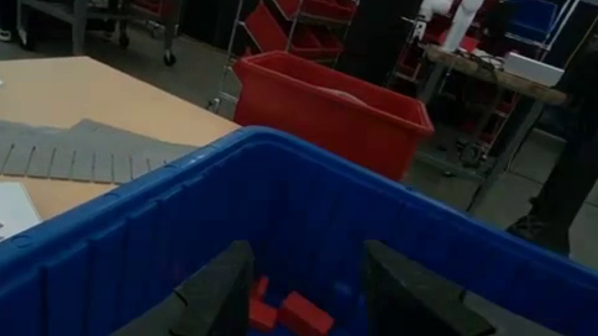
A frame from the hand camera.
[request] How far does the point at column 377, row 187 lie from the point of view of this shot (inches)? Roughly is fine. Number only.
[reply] 16
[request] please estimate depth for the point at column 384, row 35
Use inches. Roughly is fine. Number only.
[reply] 147
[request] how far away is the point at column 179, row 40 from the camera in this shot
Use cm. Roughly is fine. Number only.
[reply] 499
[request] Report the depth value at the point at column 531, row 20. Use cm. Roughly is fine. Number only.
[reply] 378
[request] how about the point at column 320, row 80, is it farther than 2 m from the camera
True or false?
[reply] false
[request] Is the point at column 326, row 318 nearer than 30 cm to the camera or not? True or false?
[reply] false
